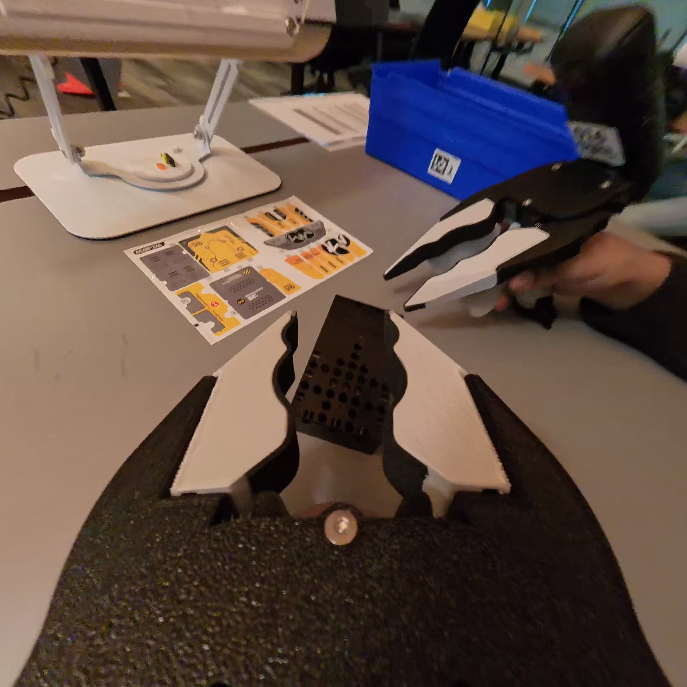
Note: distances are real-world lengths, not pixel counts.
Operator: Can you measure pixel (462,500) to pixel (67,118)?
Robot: Roughly 22.7 in
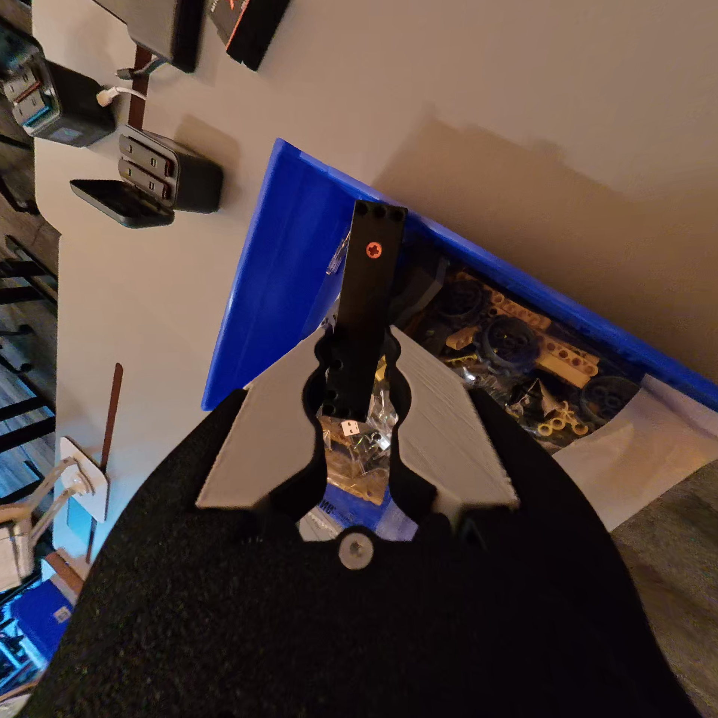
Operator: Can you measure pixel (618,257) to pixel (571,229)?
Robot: Roughly 1.4 in
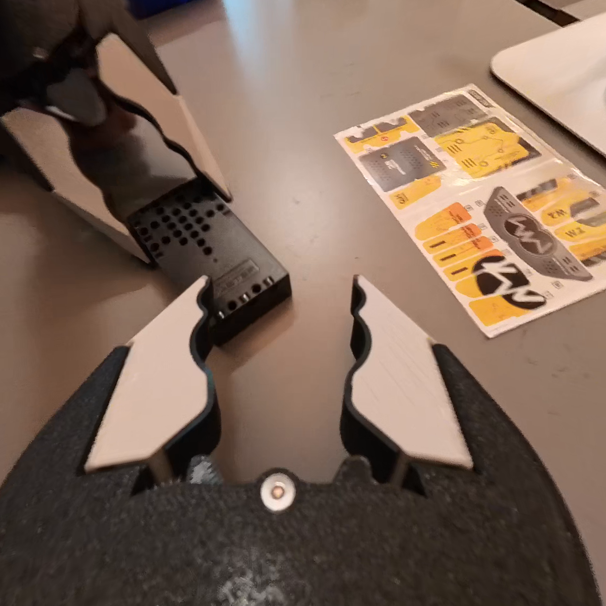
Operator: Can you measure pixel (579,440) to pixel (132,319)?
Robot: Roughly 9.8 in
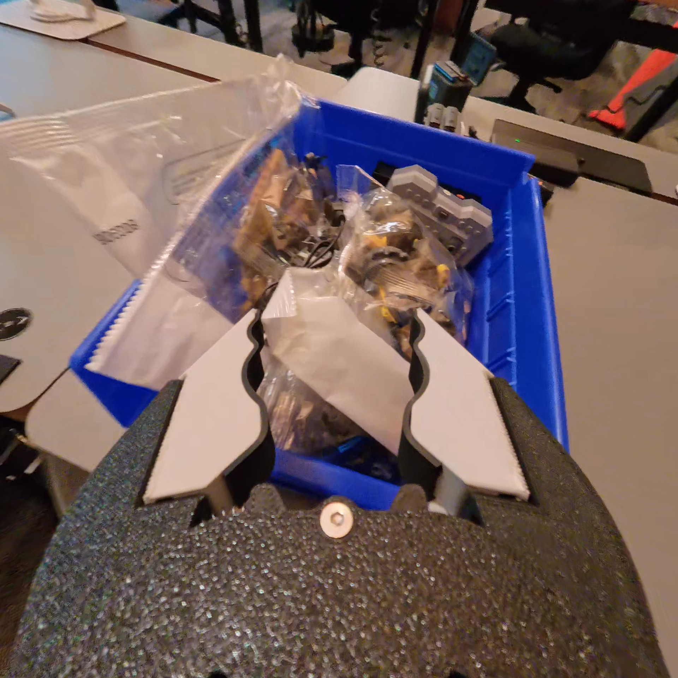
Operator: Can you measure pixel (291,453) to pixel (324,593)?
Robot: Roughly 4.6 in
